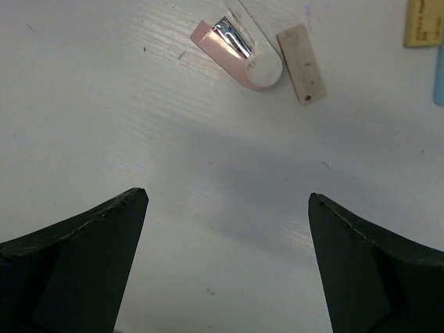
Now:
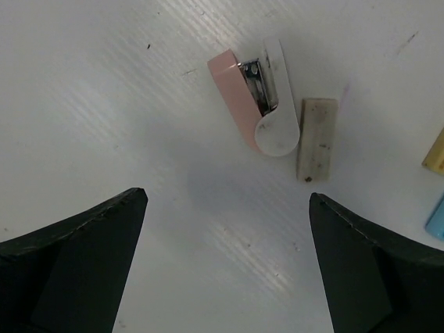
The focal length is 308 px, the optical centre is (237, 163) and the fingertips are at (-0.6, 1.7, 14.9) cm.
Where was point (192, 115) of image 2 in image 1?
[197, 87]
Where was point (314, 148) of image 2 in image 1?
[301, 70]
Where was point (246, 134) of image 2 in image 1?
[240, 78]
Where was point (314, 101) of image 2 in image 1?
[284, 31]
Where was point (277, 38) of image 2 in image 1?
out of view
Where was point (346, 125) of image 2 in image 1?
[321, 40]
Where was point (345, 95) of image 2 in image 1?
[310, 17]
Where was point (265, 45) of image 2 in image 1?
[227, 6]
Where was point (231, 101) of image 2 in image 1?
[218, 57]
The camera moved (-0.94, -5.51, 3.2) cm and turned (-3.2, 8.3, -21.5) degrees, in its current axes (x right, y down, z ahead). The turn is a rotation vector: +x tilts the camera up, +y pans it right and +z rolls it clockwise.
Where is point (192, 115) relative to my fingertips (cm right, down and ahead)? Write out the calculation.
Same point in image 1: (197, 87)
Lens distortion: small
With the camera's turn undone = (197, 87) rotated by (3.2, -8.3, 21.5) degrees = (186, 49)
Parallax in y = 49 - 115 = -66 px
Pixels from centre = 49 - 163 = -114 px
Depth = (focal length · move down - pixels from centre · move ahead) / parallax = (308 · (-5.51) - (-114) · 3.2) / (-66) = (-1697.08 - (-364.8)) / (-66) = -1332.28 / (-66) = 20.2 cm
Right of the camera = (x - centre x) · depth / focal length = (192 - 237) · 20.2 / 308 = -3.0 cm
Down from the camera = (y - centre y) · depth / focal length = (115 - 163) · 20.2 / 308 = -3.1 cm
From the fingertips = (right, down, depth) - fingertips = (-3.0, -3.1, 20.2) - (-0.6, 1.7, 14.9) = (-2.4, -4.8, 5.3) cm
If I closed now, would that point be between the fingertips? no
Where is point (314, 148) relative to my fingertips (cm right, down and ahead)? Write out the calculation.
Same point in image 1: (301, 70)
Lens distortion: small
With the camera's turn undone = (301, 70) rotated by (3.2, -8.3, 21.5) degrees = (289, 76)
Parallax in y = 76 - 148 = -72 px
Pixels from centre = 76 - 163 = -87 px
Depth = (focal length · move down - pixels from centre · move ahead) / parallax = (308 · (-5.51) - (-87) · 3.2) / (-72) = (-1697.08 - (-278.4)) / (-72) = -1418.68 / (-72) = 19.7 cm
Right of the camera = (x - centre x) · depth / focal length = (314 - 237) · 19.7 / 308 = 4.9 cm
Down from the camera = (y - centre y) · depth / focal length = (148 - 163) · 19.7 / 308 = -1.0 cm
From the fingertips = (right, down, depth) - fingertips = (4.9, -1.0, 19.7) - (-0.6, 1.7, 14.9) = (5.5, -2.7, 4.8) cm
If I closed now, would that point be between the fingertips? no
